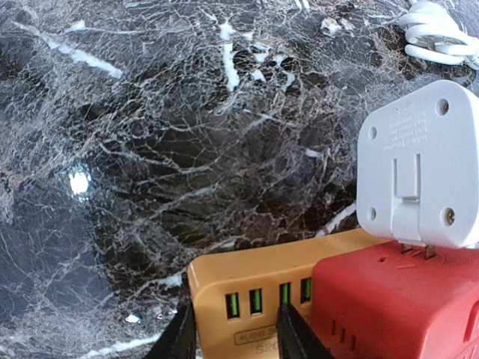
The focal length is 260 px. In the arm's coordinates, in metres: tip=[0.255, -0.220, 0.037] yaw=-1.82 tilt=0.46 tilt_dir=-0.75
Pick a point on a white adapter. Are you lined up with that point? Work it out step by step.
White adapter: at (418, 146)
Where the gripper would land: (239, 316)
Offset right in the picture ≈ 0.059 m
Offset up in the picture ≈ 0.065 m
Picture right, in the arm's axes = (cos(yaw), sin(yaw)) = (cos(-1.82), sin(-1.82)) = (-0.247, -0.969)
Picture up, in the arm's axes = (-sin(yaw), cos(yaw)) = (0.969, -0.247)
Move = offset right · picture right + offset up · picture up = 0.059 · (-0.247, -0.969) + 0.065 · (0.969, -0.247) = (0.048, -0.073) m
New position = tip + move = (0.255, -0.220) + (0.048, -0.073) = (0.303, -0.293) m
Distance to move = √(0.048² + (-0.073)²) = 0.087 m
Lined up (within 0.02 m)? 0.087 ≥ 0.02, so no
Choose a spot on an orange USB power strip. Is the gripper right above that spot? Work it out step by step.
Orange USB power strip: at (240, 288)
Where the gripper would land: (239, 316)
Offset right in the picture ≈ 0.000 m
Offset up in the picture ≈ 0.013 m
Picture right, in the arm's axes = (cos(yaw), sin(yaw)) = (cos(-1.82), sin(-1.82)) = (-0.247, -0.969)
Picture up, in the arm's axes = (-sin(yaw), cos(yaw)) = (0.969, -0.247)
Move = offset right · picture right + offset up · picture up = 0.000 · (-0.247, -0.969) + 0.013 · (0.969, -0.247) = (0.013, -0.003) m
New position = tip + move = (0.255, -0.220) + (0.013, -0.003) = (0.268, -0.223) m
Distance to move = √(0.013² + (-0.003)²) = 0.013 m
Lined up (within 0.02 m)? 0.013 < 0.02, so yes
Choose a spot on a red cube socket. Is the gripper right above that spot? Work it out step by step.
Red cube socket: at (386, 303)
Where the gripper would land: (239, 316)
Offset right in the picture ≈ 0.031 m
Offset up in the picture ≈ 0.021 m
Picture right, in the arm's axes = (cos(yaw), sin(yaw)) = (cos(-1.82), sin(-1.82)) = (-0.247, -0.969)
Picture up, in the arm's axes = (-sin(yaw), cos(yaw)) = (0.969, -0.247)
Move = offset right · picture right + offset up · picture up = 0.031 · (-0.247, -0.969) + 0.021 · (0.969, -0.247) = (0.013, -0.035) m
New position = tip + move = (0.255, -0.220) + (0.013, -0.035) = (0.268, -0.255) m
Distance to move = √(0.013² + (-0.035)²) = 0.037 m
Lined up (within 0.02 m)? 0.037 ≥ 0.02, so no
